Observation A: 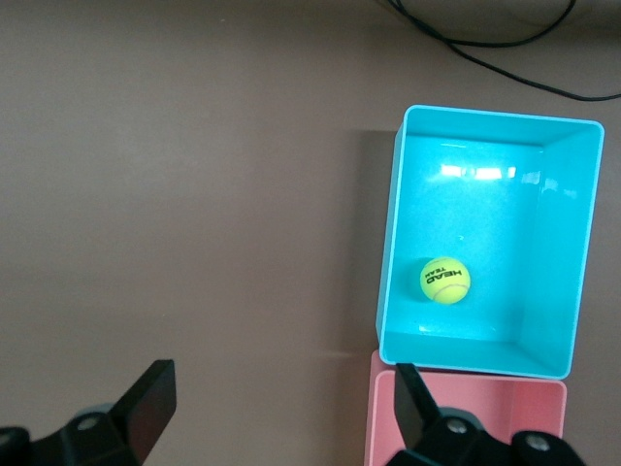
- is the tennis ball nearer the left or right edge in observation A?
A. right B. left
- A
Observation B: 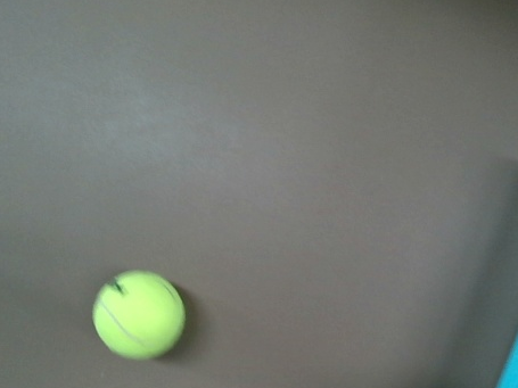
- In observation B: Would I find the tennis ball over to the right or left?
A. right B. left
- B
